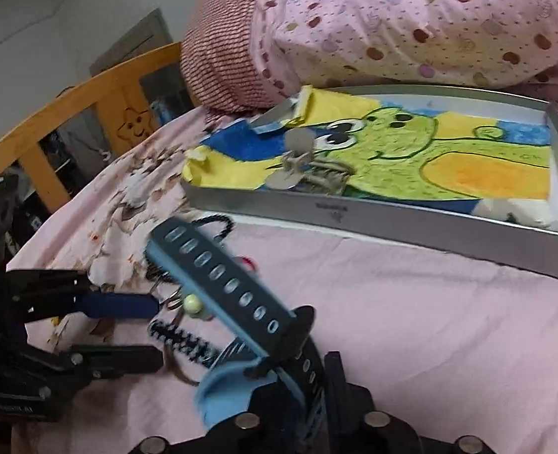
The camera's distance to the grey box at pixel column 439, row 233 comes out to 6.2 inches.
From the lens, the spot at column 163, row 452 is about 2.3 inches away.
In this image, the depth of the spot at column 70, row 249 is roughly 14.2 inches.
